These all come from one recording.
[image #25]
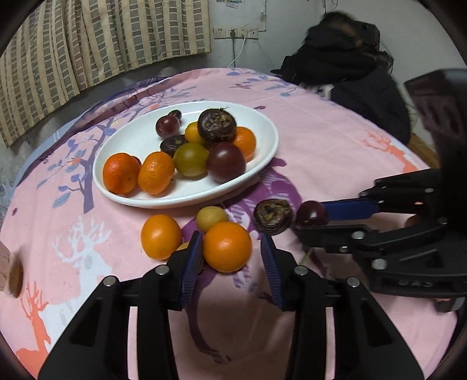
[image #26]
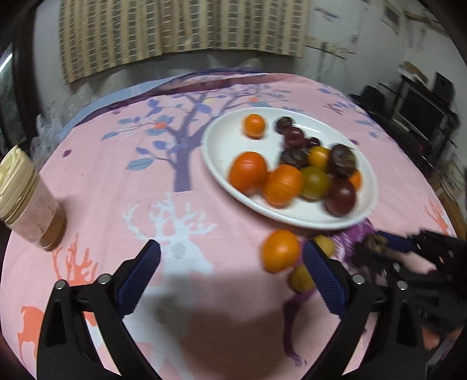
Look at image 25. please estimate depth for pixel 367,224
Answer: ~0.150 metres
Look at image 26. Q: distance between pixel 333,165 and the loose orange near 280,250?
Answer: ~0.111 metres
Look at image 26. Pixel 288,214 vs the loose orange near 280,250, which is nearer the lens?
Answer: the loose orange near 280,250
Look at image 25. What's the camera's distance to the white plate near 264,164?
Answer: ~0.169 metres
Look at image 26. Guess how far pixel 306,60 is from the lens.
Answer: ~0.830 metres
